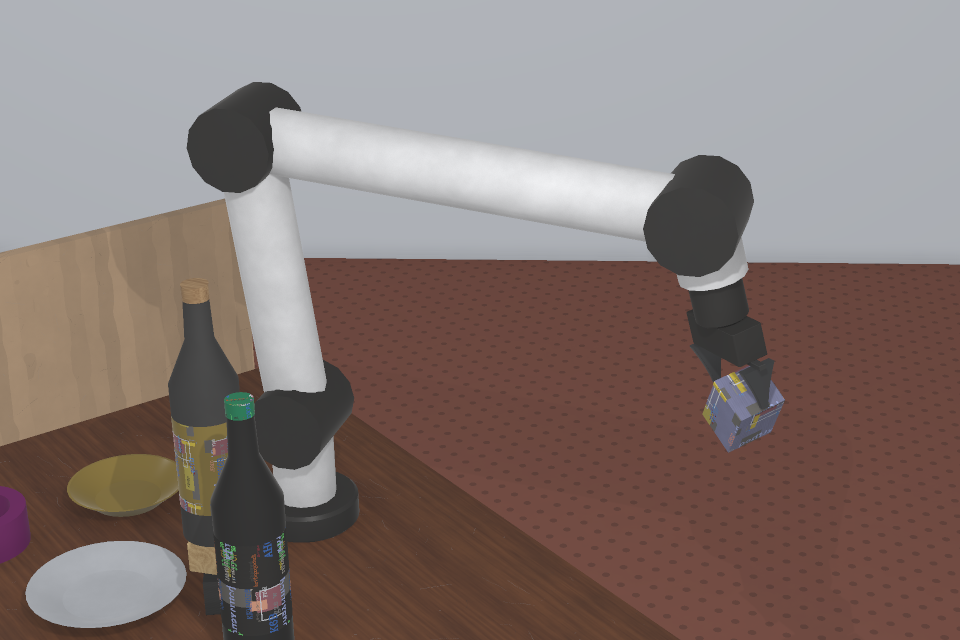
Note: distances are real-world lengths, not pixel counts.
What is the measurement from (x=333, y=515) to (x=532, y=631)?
308mm

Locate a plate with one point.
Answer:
[105,584]

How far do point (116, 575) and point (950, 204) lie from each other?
9.876 ft

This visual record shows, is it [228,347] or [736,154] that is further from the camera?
[736,154]

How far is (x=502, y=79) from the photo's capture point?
436.3 centimetres

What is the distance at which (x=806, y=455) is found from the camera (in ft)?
11.654

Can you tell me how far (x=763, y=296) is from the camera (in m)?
4.313

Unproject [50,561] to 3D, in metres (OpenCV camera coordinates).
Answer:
(-0.498, 0.280, 1.971)

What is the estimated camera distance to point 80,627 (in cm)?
184.7

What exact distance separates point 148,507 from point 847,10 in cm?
271.5

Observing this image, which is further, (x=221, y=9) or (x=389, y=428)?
(x=221, y=9)

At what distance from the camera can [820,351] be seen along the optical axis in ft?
13.162

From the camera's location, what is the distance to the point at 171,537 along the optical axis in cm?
205.2

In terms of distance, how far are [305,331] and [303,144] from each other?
237 millimetres

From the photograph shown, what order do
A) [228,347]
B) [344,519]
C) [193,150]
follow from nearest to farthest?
[193,150]
[344,519]
[228,347]

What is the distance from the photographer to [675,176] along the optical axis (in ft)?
5.776

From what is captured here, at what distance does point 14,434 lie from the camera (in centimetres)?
239.0

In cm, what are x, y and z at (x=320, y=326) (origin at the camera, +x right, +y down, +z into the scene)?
(-39.3, 1.6, 419.1)
